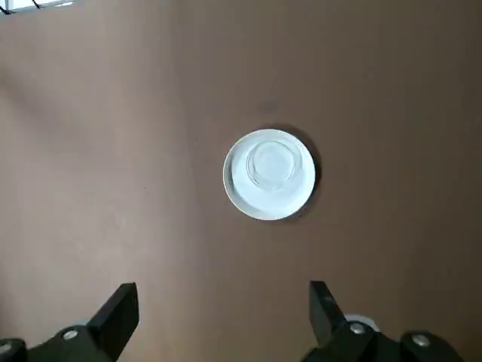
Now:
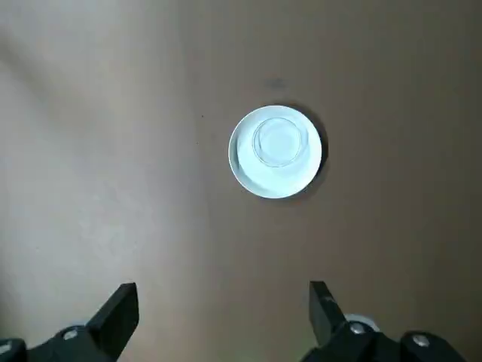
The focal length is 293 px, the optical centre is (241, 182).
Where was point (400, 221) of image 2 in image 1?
[394, 240]
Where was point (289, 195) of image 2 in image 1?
[284, 217]
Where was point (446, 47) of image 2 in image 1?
[435, 69]
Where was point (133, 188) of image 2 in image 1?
[130, 211]
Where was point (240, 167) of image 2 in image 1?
[235, 190]
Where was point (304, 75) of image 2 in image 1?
[296, 98]
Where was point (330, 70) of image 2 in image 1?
[321, 93]
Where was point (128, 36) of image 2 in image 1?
[121, 63]
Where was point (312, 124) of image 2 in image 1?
[305, 145]
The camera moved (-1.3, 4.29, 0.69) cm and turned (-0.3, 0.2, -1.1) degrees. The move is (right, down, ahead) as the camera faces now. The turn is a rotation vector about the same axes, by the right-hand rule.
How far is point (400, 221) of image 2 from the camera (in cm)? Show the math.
Same point in image 1: (394, 240)
Lens distortion: small
Corrected for the turn = (394, 240) rotated by (0.3, -0.2, 1.1) degrees = (391, 241)
Disparity in y = 241 − 221 = 20 px
Pixels from centre = 241 − 182 = 59 px
Depth = (focal length × move down − pixels from centre × move ahead) / disparity = (293 × 4.29 − 59 × 0.69) / 20 = (1256.97 − 40.71) / 20 = 1216.26 / 20 = 60.8 cm
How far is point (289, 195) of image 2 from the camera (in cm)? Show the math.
Same point in image 1: (284, 217)
Lens distortion: small
Corrected for the turn = (284, 217) rotated by (0.3, -0.2, 1.1) degrees = (282, 216)
Disparity in y = 216 − 195 = 21 px
Pixels from centre = 216 − 182 = 34 px
Depth = (focal length × move down − pixels from centre × move ahead) / disparity = (293 × 4.29 − 34 × 0.69) / 21 = (1256.97 − 23.46) / 21 = 1233.51 / 21 = 58.7 cm
